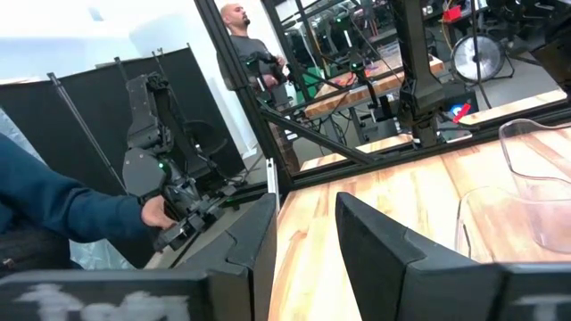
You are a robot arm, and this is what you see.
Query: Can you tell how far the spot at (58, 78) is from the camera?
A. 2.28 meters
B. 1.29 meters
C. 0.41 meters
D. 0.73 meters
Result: A
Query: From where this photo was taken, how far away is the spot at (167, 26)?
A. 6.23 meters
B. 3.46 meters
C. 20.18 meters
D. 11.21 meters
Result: B
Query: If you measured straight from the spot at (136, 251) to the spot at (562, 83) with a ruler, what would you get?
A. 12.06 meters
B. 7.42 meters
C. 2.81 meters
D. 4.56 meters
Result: C
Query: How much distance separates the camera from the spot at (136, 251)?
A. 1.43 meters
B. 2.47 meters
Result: B
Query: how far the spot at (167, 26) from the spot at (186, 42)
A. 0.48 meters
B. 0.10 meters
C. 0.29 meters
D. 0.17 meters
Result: C
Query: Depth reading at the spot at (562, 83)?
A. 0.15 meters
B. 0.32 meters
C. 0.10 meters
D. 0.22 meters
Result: B
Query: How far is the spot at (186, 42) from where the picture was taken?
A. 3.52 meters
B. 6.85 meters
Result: A
